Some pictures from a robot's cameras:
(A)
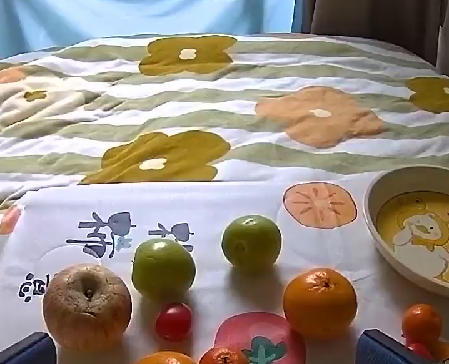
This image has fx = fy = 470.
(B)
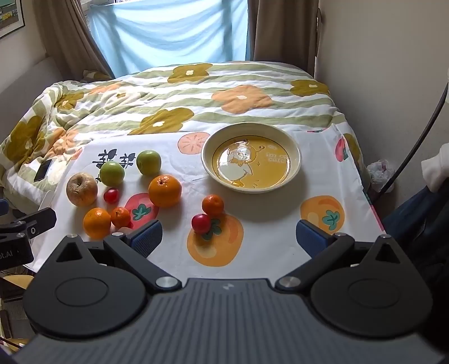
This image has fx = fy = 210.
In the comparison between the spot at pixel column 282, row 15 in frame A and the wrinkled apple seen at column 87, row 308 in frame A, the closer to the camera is the wrinkled apple seen at column 87, row 308 in frame A.
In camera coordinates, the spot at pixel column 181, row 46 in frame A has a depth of 1339mm.
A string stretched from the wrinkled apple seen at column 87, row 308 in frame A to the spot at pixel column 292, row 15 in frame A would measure 1616mm.
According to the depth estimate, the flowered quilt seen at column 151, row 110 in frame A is 1069mm from the camera.
